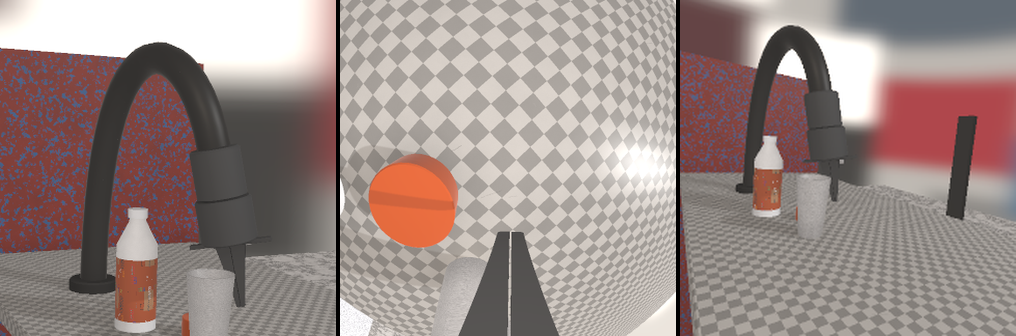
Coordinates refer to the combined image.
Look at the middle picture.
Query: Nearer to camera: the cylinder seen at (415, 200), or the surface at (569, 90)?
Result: The nearer one is the cylinder seen at (415, 200).
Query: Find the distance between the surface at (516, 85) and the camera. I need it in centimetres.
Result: Somewhere near 12.0 centimetres.
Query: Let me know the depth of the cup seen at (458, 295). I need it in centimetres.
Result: Roughly 10.5 centimetres from the viewpoint.
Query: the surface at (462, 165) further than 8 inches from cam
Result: no
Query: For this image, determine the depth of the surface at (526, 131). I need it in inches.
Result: I'd estimate 5.1 inches.
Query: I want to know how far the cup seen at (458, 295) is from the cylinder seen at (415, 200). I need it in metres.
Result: Straight line: 0.070 metres.
